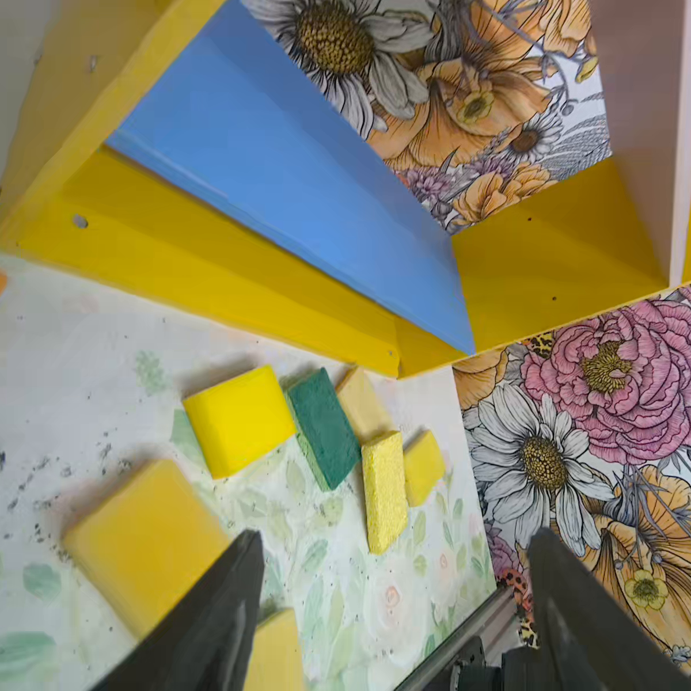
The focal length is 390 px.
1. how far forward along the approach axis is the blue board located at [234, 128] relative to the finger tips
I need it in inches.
About 9.5 in along the axis.
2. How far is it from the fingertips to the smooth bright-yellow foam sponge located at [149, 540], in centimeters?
Around 24.5 cm, I'd say.
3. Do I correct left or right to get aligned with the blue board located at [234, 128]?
The answer is left.
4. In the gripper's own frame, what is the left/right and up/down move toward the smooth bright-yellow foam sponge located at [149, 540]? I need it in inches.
It's 6.4 in to the left and 5.6 in down in the gripper's frame.
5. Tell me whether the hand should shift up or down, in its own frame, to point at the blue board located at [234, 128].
To aim directly at the blue board located at [234, 128], the end effector must shift, in its own frame, up.
